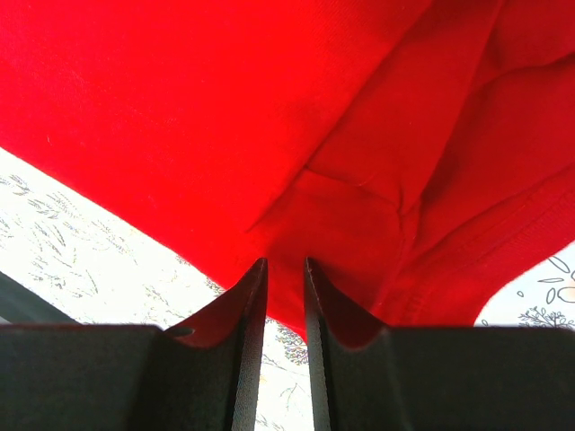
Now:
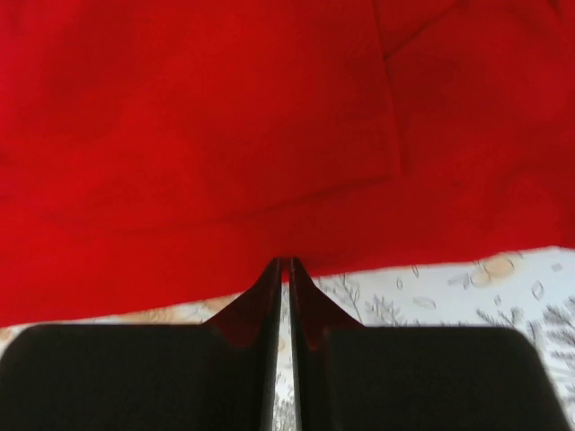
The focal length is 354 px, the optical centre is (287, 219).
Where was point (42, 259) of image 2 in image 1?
out of view
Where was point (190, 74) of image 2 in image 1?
out of view
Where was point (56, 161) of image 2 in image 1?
out of view
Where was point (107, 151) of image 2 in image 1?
out of view
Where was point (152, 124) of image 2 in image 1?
out of view
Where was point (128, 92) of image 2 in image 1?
out of view
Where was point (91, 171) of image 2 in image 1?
out of view
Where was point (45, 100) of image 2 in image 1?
out of view
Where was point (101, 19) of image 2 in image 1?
out of view
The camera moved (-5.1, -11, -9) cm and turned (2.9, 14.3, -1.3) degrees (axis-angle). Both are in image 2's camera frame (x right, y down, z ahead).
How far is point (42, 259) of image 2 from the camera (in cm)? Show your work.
Match in image 1: out of view, so can't triangulate
Depth by eye ~ 20.6 cm
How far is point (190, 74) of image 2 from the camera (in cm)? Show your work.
Match in image 1: out of view, so can't triangulate
Depth by eye ~ 13.8 cm
